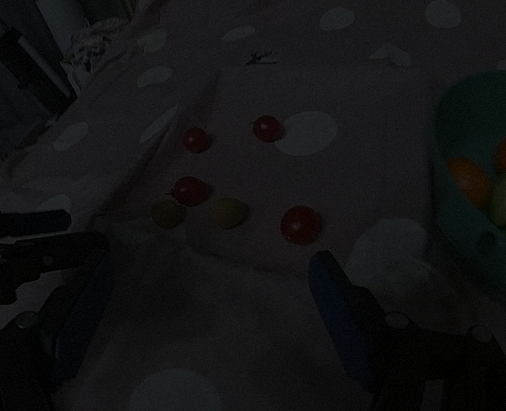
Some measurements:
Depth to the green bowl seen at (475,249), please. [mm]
I'd estimate 130 mm.
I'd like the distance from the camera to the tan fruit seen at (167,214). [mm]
It's 281 mm away.
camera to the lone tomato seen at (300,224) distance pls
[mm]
233 mm or so.
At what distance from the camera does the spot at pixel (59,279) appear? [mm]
It's 254 mm away.
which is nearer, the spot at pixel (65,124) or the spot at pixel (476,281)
The spot at pixel (476,281), I think.
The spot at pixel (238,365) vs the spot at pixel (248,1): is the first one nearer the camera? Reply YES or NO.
YES
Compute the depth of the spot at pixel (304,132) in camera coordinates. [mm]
Close to 333 mm.
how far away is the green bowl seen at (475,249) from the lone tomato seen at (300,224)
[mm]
Looks like 128 mm.
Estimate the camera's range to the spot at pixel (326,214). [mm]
It's about 252 mm away.
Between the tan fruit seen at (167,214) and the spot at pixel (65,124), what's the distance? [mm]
About 371 mm apart.
